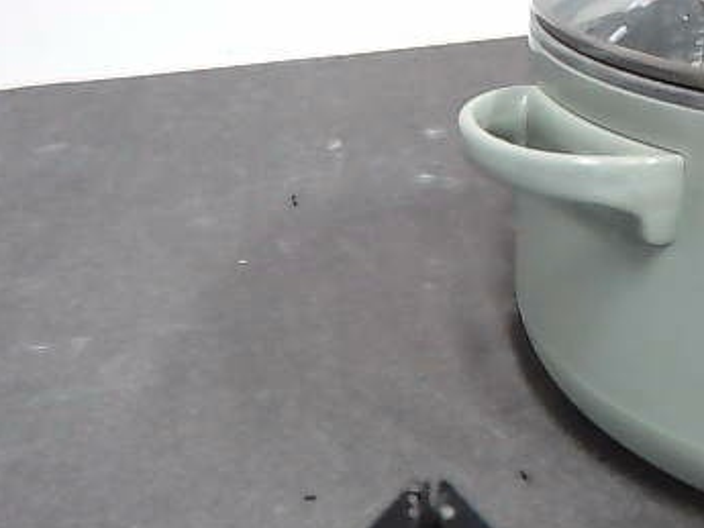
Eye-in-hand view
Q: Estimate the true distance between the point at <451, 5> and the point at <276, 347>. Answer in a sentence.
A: As the crow flies, the point at <451, 5> to the point at <276, 347> is 47.3 cm.
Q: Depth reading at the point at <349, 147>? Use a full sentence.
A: The distance from the camera to the point at <349, 147> comes out to 58.4 cm.
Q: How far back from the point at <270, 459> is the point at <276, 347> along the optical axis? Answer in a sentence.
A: The depth offset of the point at <276, 347> relative to the point at <270, 459> is 6.3 cm.
